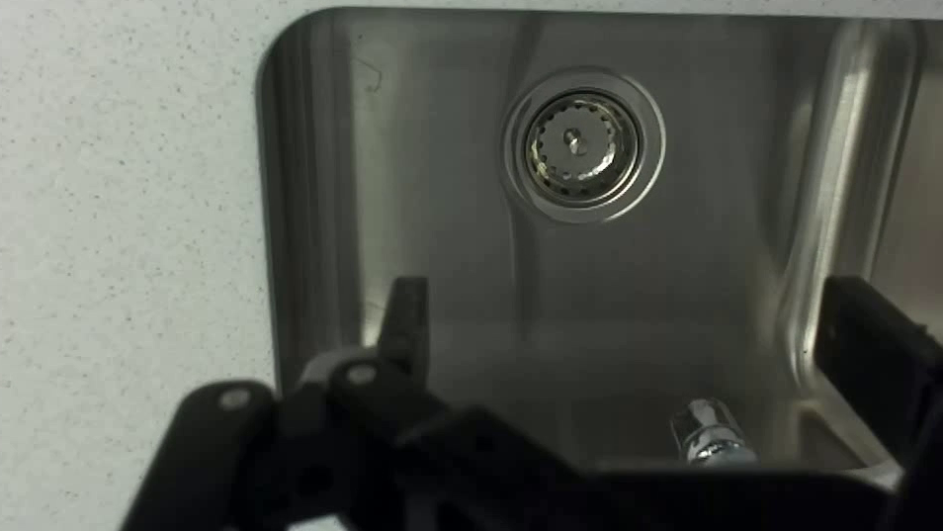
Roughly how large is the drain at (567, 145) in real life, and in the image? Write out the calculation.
Real span ≈ 11.5 cm
Edges: (505, 145), (663, 145)
Span in the image = 663 - 505 = 158 px
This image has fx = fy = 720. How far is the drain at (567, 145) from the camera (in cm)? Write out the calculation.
Distance = focal length × real span / span in the image = 720 × 11.5 / 158 = 52.4 cm
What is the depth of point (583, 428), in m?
0.516
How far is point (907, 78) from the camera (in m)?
0.471
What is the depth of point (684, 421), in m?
0.257
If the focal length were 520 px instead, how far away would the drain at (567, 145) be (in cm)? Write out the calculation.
Distance = focal length × real span / span in the image = 520 × 11.5 / 158 = 37.8 cm
